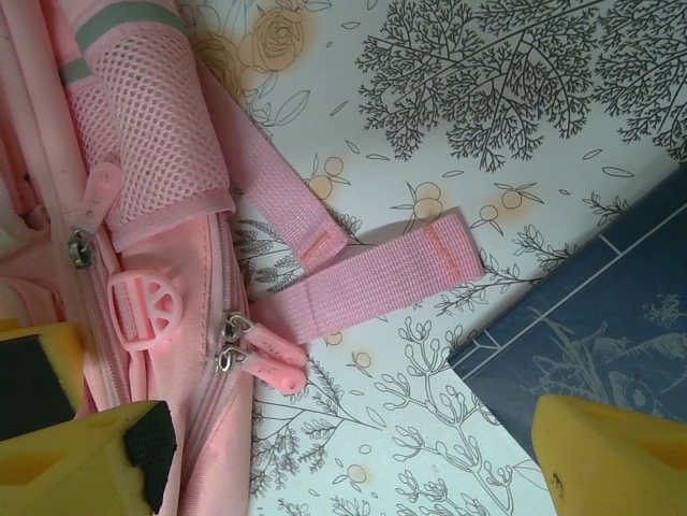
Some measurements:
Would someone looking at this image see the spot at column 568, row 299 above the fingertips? yes
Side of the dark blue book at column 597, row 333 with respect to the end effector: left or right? right
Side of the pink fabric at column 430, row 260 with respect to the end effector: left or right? right
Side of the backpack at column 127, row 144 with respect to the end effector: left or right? left
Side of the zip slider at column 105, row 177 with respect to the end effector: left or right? left
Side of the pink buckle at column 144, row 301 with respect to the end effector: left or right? left
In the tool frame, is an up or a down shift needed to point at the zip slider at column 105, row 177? up
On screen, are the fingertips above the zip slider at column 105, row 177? no
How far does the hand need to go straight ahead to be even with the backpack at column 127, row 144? 104 mm
